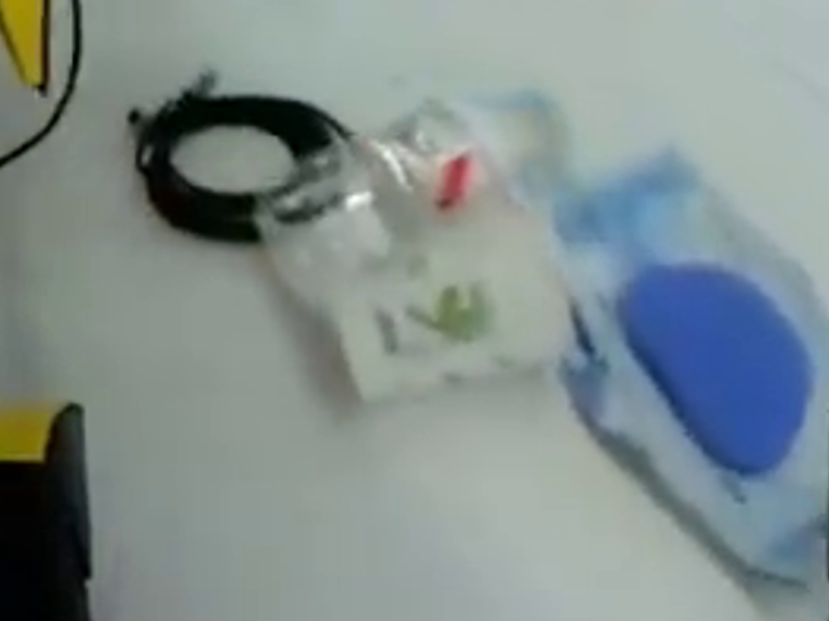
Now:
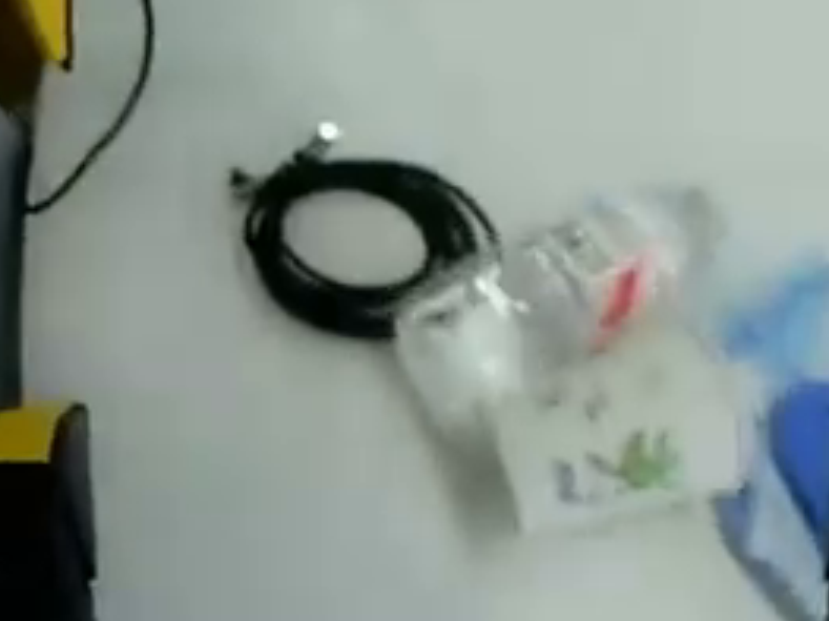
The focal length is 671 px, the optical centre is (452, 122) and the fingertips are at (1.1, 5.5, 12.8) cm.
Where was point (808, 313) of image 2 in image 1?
[661, 206]
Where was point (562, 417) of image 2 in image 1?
[386, 276]
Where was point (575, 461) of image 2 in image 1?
[396, 314]
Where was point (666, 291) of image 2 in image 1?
[496, 176]
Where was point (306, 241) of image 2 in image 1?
[192, 164]
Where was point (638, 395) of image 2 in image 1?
[460, 259]
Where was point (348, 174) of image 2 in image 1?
[235, 112]
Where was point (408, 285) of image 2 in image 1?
[273, 192]
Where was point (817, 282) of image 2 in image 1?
[671, 179]
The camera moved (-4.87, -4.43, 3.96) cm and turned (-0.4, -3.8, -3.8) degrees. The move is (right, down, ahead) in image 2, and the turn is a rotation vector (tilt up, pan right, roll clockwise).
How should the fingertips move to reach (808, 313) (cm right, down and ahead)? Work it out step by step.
In image 1: (661, 206)
Lens distortion: too large to triangulate
Depth by eye ≈ 27.7 cm
Right of the camera ≈ 16.9 cm
Down from the camera ≈ 9.1 cm
From the fingertips = (right, down, depth) - fingertips = (16.9, 9.1, 27.7) - (1.1, 5.5, 12.8) = (15.8, 3.6, 14.9) cm
Between the fingers? no
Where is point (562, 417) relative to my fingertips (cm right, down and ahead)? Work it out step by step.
In image 1: (386, 276)
Lens distortion: too large to triangulate
Depth by eye ≈ 20.6 cm
Right of the camera ≈ 3.7 cm
Down from the camera ≈ 9.8 cm
From the fingertips = (right, down, depth) - fingertips = (3.7, 9.8, 20.6) - (1.1, 5.5, 12.8) = (2.6, 4.3, 7.8) cm
Between the fingers? no
